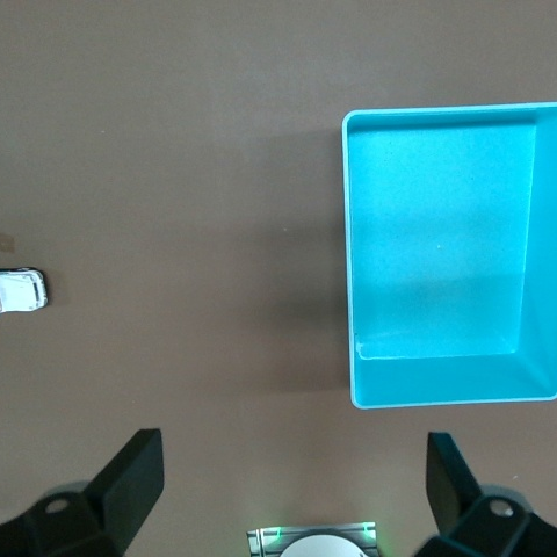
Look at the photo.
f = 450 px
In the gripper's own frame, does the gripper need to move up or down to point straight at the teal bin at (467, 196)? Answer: To aim directly at the teal bin at (467, 196), the end effector must shift, in its own frame, up.
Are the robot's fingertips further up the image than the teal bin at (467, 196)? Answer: No.
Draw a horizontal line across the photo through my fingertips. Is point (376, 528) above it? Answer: No.
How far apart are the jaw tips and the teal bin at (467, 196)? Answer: The separation between the fingertips and the teal bin at (467, 196) measures 44.6 cm.
